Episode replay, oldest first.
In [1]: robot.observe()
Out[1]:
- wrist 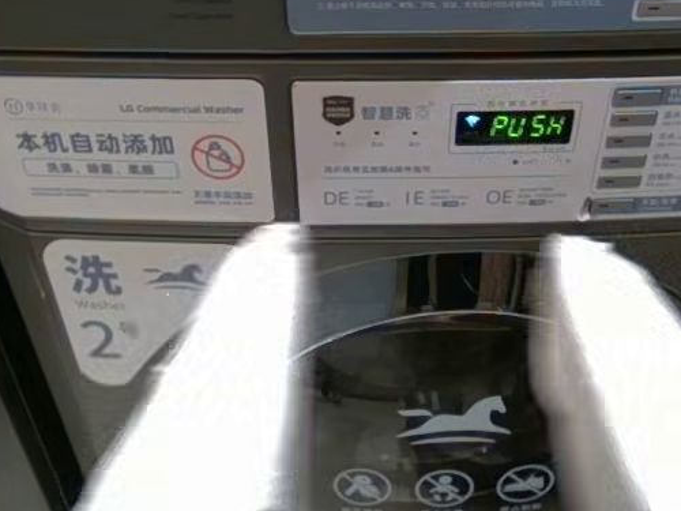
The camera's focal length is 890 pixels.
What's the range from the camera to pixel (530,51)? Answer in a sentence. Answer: Pixel (530,51) is at a depth of 50.7 centimeters.
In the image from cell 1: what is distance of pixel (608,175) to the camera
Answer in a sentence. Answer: From the lens, pixel (608,175) is about 56.3 centimeters away.
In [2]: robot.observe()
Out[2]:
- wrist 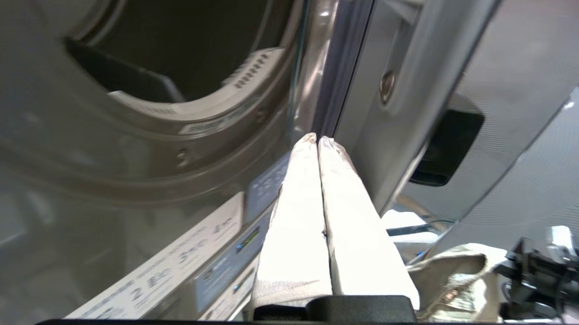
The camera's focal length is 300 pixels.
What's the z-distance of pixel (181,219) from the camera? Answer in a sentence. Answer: The z-distance from the camera to pixel (181,219) is 39.8 centimeters.
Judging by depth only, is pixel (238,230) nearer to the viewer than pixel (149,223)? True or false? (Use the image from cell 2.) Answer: False
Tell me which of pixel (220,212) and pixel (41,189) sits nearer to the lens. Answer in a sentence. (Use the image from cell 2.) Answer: Comparing how far pixel (220,212) and pixel (41,189) are from the camera, the nearer is pixel (41,189).
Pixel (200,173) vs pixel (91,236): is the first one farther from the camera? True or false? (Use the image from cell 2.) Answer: True
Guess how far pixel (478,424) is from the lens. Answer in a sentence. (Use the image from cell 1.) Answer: The range from the camera to pixel (478,424) is 75.5 centimeters.
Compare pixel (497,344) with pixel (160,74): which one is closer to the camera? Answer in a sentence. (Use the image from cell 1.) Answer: Comparing pixel (497,344) with pixel (160,74), the nearer to the camera is pixel (160,74).
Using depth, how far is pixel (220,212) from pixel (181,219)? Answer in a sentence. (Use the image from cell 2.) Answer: The Euclidean distance from pixel (220,212) to pixel (181,219) measures 8.3 centimeters.
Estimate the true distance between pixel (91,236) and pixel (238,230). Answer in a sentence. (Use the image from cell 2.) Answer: The real-world distance between pixel (91,236) and pixel (238,230) is approximately 27.7 centimeters.
